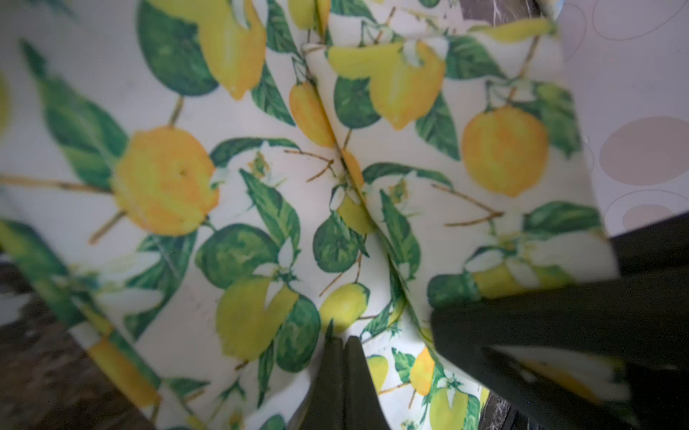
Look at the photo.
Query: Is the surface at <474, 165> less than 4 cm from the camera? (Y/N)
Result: N.
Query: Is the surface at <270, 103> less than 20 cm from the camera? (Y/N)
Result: Y.
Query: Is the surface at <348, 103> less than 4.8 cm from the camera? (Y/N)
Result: N.
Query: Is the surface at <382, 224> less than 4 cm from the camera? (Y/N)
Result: N.
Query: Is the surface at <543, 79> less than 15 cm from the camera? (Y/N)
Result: Y.
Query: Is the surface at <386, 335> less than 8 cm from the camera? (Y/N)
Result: N.
